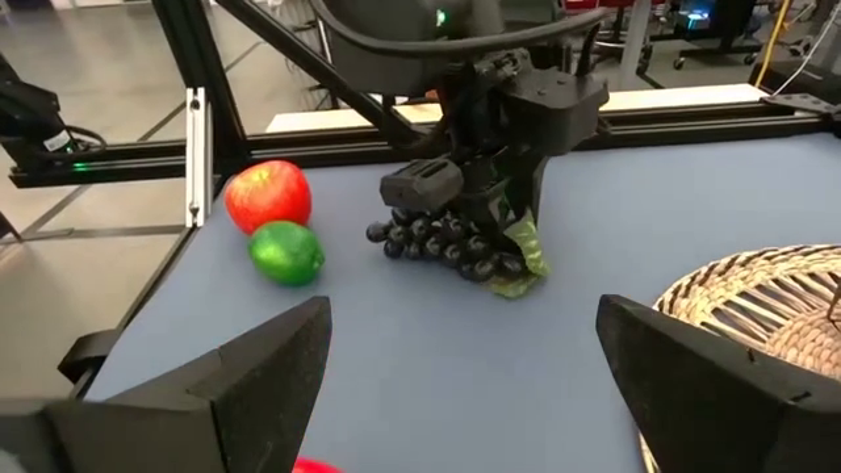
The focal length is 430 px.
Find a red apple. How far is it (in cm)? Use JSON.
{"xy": [267, 191], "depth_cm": 36.4}
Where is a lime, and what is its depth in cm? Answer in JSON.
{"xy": [284, 247], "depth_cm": 32.8}
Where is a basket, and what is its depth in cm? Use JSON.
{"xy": [754, 297], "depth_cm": 30.5}
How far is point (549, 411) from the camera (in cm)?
25.0
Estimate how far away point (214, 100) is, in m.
0.459
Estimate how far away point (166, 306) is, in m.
0.338
